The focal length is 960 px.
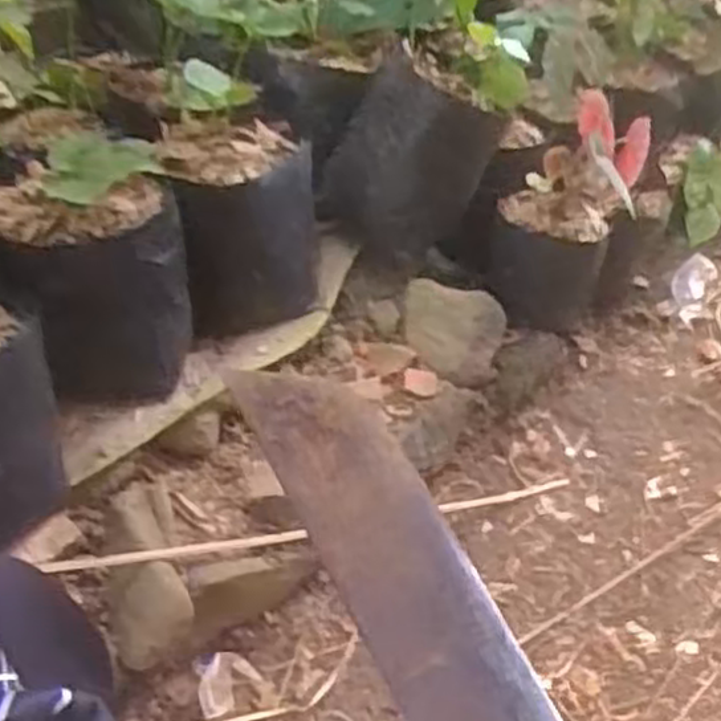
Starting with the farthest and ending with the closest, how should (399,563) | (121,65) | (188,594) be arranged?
1. (121,65)
2. (188,594)
3. (399,563)

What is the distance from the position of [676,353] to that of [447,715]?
37.44 inches

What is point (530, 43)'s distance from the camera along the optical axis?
119.0 cm

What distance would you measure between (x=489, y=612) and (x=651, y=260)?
3.374 feet

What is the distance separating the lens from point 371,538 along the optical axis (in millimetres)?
268

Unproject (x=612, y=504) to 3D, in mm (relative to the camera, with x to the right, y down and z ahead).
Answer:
(260, 149, 975)

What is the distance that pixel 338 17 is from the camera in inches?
48.16

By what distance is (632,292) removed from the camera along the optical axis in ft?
3.874

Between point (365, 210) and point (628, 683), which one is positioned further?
point (365, 210)

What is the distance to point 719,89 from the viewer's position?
1248 millimetres

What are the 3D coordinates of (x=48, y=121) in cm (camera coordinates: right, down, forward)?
(-30.2, -22.9, 95.7)

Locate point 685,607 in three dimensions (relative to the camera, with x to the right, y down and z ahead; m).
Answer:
(0.306, 0.232, 0.878)

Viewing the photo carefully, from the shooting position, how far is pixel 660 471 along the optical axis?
1.001m

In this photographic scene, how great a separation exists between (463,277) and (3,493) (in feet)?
1.873

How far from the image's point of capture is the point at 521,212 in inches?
41.60

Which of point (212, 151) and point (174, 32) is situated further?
point (174, 32)

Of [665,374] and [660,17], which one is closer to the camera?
[665,374]

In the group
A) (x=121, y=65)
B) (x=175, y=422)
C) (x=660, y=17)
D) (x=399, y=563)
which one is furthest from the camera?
(x=660, y=17)

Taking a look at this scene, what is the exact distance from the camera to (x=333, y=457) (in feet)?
0.923

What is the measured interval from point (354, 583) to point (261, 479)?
2.118ft

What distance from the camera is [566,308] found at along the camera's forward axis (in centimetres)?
111.8

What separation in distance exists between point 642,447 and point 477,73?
1.485 ft

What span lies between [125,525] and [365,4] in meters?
0.737
